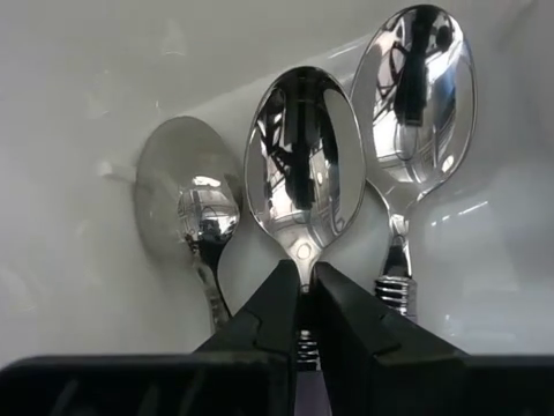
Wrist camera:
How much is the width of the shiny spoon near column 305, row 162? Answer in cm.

3.5 centimetres, roughly.

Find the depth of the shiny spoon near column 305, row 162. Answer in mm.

It's 110 millimetres away.

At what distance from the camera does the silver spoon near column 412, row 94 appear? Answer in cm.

Looks like 11.1 centimetres.

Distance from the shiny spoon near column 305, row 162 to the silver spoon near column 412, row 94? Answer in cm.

The distance is about 3.8 centimetres.

